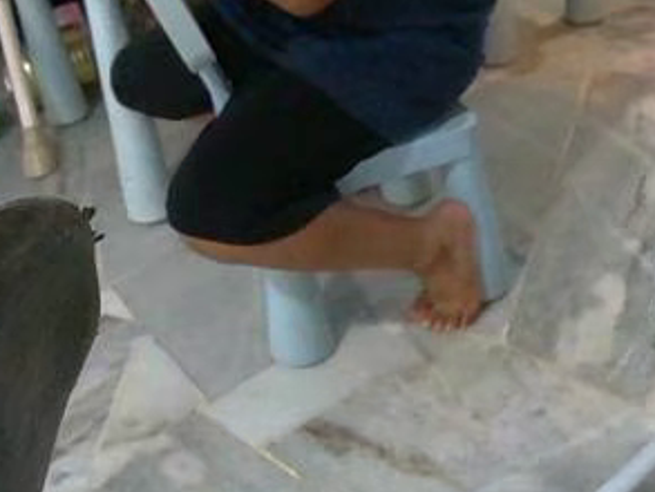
What is the depth value of the spot at pixel [448, 461]?
1) 299.6cm 2) 106.3cm 3) 63.3cm 4) 178.4cm
Answer: 2) 106.3cm
dist the pale stool near [419, 155] to the spot at pixel [644, 184]?
1) 16.6cm 2) 29.1cm 3) 51.3cm
Answer: 3) 51.3cm
Range to the pale stool near [419, 155]?
1) 215.2cm 2) 437.6cm 3) 889.6cm 4) 105.9cm
Answer: 4) 105.9cm
What is the distance between the camera and the spot at pixel [193, 365]?
1) 59.3cm 2) 122.9cm 3) 28.6cm 4) 254.6cm
Answer: 2) 122.9cm
For the log: distance between the spot at pixel [276, 103] and the spot at pixel [50, 126]?
1) 177.2cm 2) 354.2cm 3) 88.7cm 4) 707.8cm
Answer: 3) 88.7cm
What is the distance between the camera and the spot at pixel [276, 103]?
1) 51.0cm 2) 97.4cm
Answer: 2) 97.4cm
